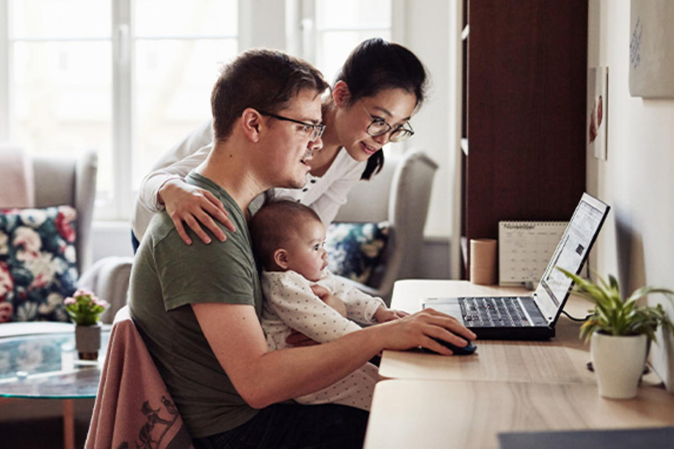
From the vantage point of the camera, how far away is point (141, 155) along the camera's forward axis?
4312 millimetres

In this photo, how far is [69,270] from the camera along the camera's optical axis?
3.62 metres

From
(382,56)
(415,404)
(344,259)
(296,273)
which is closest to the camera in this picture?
(415,404)

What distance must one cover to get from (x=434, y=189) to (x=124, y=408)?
9.38 ft

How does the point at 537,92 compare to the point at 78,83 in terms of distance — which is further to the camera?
the point at 78,83

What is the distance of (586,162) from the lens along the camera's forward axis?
2.35 meters

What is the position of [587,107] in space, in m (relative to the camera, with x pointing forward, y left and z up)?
(2.32, -0.65, 0.30)

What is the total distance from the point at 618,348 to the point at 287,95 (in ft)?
2.35

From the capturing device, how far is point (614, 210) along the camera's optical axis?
1.92 metres

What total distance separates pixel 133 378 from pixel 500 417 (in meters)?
0.64

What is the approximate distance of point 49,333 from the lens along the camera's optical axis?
3.10 m

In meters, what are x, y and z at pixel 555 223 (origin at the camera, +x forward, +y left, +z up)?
(2.31, -0.56, 0.00)

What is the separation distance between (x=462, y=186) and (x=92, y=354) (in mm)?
1370

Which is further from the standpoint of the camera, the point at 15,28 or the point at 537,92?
the point at 15,28

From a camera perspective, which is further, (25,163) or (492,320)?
(25,163)

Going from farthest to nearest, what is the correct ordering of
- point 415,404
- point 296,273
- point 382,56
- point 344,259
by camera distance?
1. point 344,259
2. point 382,56
3. point 296,273
4. point 415,404

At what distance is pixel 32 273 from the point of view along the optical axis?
354 centimetres

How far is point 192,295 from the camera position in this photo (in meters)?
1.43

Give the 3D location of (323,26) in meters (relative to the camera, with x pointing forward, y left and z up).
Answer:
(4.22, 0.06, 0.93)

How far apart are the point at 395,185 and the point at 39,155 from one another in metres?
1.61

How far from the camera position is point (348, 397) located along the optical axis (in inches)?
66.3

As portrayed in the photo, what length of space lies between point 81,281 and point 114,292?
0.92 feet

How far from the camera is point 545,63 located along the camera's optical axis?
7.75 feet
